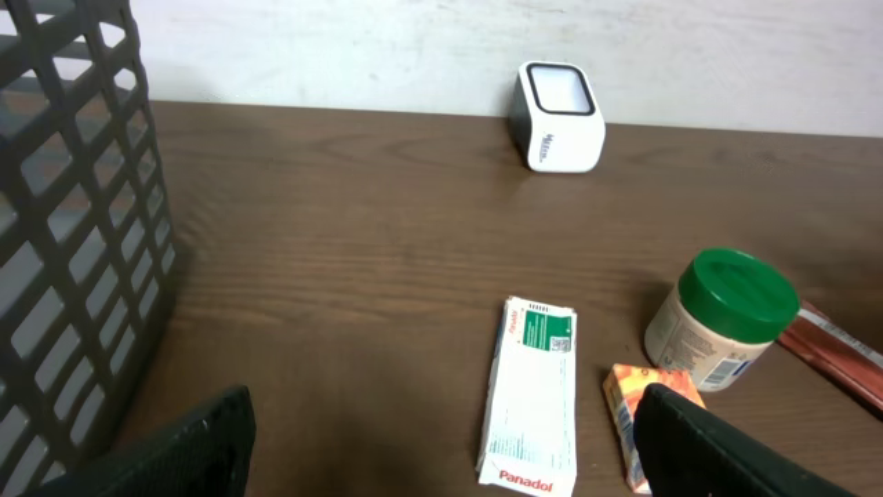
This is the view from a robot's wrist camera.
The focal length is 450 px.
Q1. TCP to the white Panadol box at 529,441, side/vertical/depth components? No need to be exact.
A1. The hand-frame displacement from the fingertips to the white Panadol box at 529,441 is 5 centimetres right, 14 centimetres down and 11 centimetres forward.

Q2. whats the distance gripper tips -> the small orange box at 629,378
No need to be exact.
A2. Measured from the fingertips, the small orange box at 629,378 is 23 centimetres away.

Q3. Determine whether the barcode at 727,365 is within 20 centimetres of the end-effector fingertips. Answer yes or no.
A3. no

